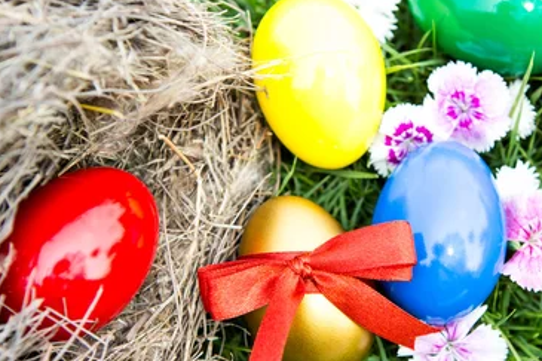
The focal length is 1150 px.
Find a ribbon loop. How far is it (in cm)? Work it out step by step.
Location: (322, 278)
Opposite edges: (219, 320), (415, 251)
Span in the image = √((415 - 219)² + (320 - 251)²) = 208 px
Actual span ≈ 6.2 cm
Distance = focal length · actual span / span in the image = 1150 · 6.2 / 208 = 34.3 cm
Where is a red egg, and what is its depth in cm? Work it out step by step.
Location: (82, 247)
Opposite edges: (9, 314), (140, 181)
Span in the image = √((140 - 9)² + (314 - 181)²) = 187 px
Actual span ≈ 5.2 cm
Distance = focal length · actual span / span in the image = 1150 · 5.2 / 187 = 32.0 cm
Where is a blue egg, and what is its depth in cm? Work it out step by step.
Location: (446, 231)
Opposite edges: (441, 143), (450, 320)
Span in the image = √((450 - 441)² + (320 - 143)²) = 177 px
Actual span ≈ 5.3 cm
Distance = focal length · actual span / span in the image = 1150 · 5.3 / 177 = 34.4 cm
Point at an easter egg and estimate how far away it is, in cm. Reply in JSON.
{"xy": [315, 314], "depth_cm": 34.8}
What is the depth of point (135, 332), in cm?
34.7
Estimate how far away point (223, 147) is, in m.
0.36
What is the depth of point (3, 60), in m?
0.31
